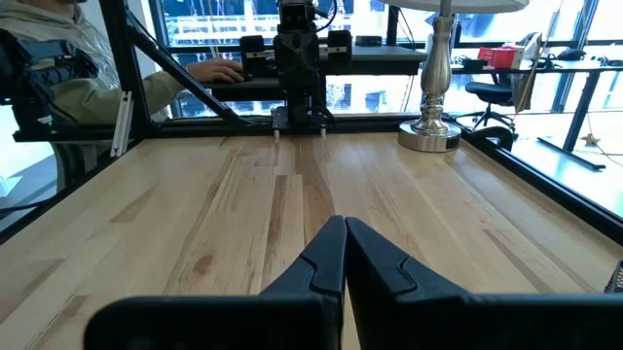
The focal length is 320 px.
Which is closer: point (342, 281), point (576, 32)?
point (342, 281)
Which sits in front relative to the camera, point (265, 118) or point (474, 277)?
point (474, 277)
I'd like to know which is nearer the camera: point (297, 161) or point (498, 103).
point (297, 161)
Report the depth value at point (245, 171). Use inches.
approximately 21.5 inches
